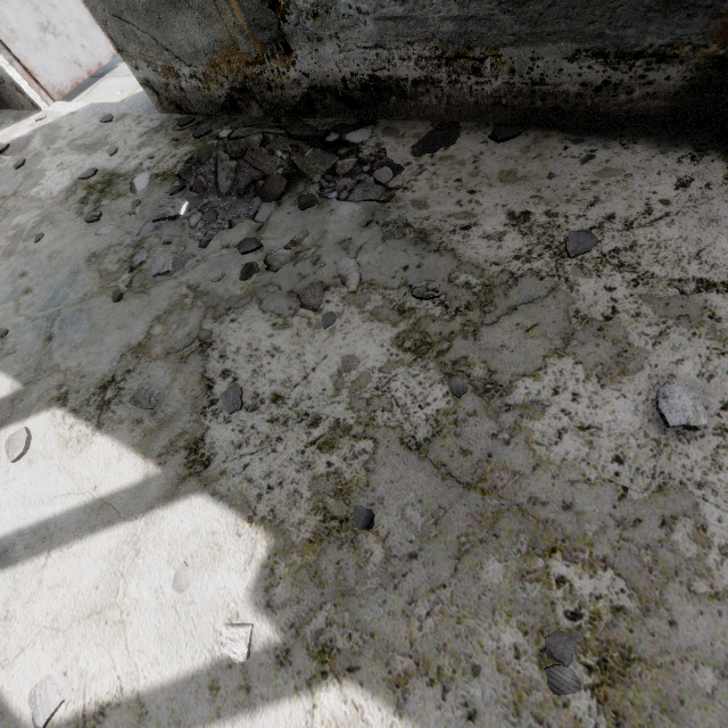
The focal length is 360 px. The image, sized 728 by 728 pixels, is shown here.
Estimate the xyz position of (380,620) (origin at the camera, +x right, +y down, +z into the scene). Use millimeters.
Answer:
(63, 988, 1401)

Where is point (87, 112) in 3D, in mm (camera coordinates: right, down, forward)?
(-3457, -3145, 4543)

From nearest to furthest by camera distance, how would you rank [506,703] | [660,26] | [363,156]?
[506,703]
[660,26]
[363,156]

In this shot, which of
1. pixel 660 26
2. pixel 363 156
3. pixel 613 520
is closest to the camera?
pixel 613 520

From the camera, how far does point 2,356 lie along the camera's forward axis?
8.84 ft

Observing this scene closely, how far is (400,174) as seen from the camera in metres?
2.58

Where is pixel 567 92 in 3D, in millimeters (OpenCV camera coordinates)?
(1266, -1692, 2270)

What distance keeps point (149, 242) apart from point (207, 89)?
172 centimetres

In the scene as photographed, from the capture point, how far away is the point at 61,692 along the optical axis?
155 centimetres

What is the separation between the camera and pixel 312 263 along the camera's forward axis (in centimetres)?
238

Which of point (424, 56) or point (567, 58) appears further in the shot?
point (424, 56)

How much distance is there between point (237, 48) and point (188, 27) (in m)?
0.46

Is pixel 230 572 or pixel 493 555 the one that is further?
pixel 230 572

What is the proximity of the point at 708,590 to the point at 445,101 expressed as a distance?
305 cm

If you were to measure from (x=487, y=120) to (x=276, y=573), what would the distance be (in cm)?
311

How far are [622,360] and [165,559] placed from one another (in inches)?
90.4

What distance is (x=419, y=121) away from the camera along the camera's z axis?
9.27 ft

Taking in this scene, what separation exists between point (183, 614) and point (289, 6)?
3.70 meters

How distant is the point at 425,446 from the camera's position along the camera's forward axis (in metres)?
1.67

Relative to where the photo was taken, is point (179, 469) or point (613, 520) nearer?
point (613, 520)

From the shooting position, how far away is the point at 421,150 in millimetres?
2646

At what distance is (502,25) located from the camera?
2127 millimetres

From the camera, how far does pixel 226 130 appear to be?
298 centimetres
